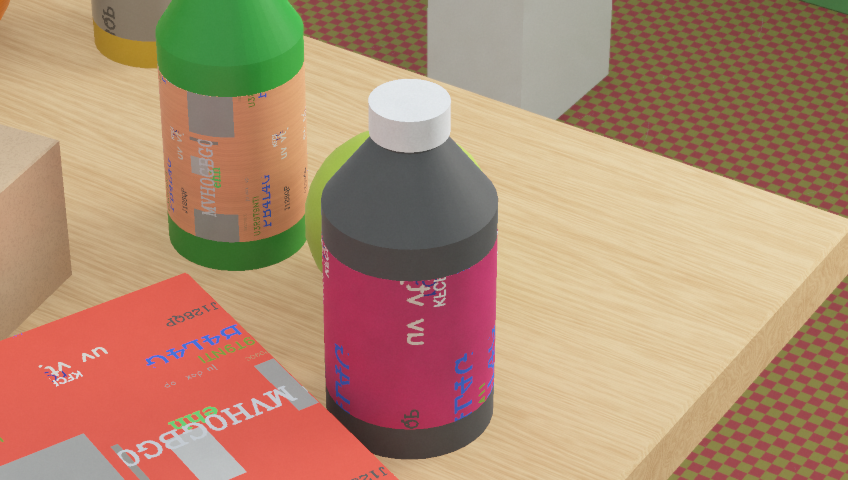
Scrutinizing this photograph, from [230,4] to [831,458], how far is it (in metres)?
1.434

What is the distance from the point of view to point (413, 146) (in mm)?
899

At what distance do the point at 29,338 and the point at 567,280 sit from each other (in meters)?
0.230

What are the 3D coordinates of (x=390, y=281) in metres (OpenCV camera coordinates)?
(-0.012, 0.015, 0.912)

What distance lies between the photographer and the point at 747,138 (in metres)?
2.787

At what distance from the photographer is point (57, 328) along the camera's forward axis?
987 millimetres

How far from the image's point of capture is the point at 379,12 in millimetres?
3020

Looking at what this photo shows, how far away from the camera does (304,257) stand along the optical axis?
1.070 meters

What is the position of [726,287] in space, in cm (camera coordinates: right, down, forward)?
(12.8, 2.0, 105.3)

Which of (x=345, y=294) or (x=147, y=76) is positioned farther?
(x=147, y=76)

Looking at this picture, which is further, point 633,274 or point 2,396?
point 633,274

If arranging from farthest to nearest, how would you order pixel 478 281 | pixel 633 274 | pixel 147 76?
pixel 147 76, pixel 633 274, pixel 478 281

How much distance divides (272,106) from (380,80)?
176 millimetres

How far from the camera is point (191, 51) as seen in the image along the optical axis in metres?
1.007

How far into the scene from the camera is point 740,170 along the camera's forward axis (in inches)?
107.61

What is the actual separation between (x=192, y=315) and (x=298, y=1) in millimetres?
2073

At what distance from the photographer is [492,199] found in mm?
925
